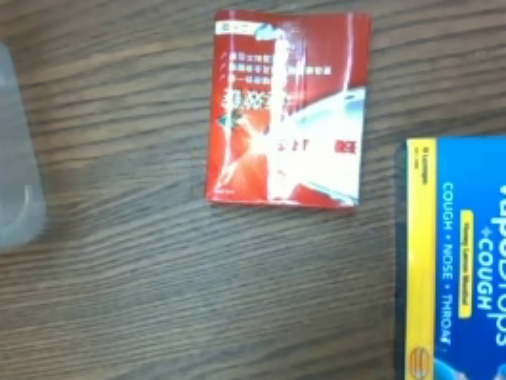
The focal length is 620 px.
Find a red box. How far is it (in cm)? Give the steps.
Location: (291, 60)
Edge pixels: (281, 206), (293, 15)
Size in the image = sqrt((293 - 281)**2 + (206 - 15)**2) = 191 px
True size ~ 8.6 cm
Distance = focal length * true size / size in the image = 620 * 8.6 / 191 = 27.9 cm
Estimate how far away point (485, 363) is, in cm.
27.6
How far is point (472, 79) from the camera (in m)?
0.297
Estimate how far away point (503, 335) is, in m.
0.273
